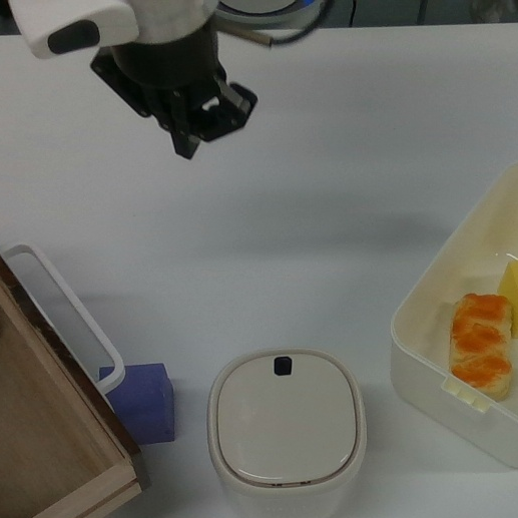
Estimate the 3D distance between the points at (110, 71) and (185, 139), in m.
0.08
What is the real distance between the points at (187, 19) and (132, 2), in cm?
3.9
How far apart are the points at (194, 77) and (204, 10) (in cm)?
6.2
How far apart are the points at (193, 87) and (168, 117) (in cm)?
6.1
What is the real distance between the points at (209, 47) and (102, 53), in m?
0.11
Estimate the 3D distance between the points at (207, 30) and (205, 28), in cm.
0.2
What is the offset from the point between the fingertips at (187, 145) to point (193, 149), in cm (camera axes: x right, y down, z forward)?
0.7, 0.6, -1.3
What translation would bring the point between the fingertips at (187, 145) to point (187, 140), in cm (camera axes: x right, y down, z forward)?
0.4, 0.2, -2.5
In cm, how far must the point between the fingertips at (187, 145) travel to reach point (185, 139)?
2.8
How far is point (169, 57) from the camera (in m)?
0.58
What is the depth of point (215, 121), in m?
0.66
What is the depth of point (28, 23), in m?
0.53
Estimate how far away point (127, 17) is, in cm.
52.5
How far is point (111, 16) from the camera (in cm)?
52.5
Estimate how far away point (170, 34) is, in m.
0.55
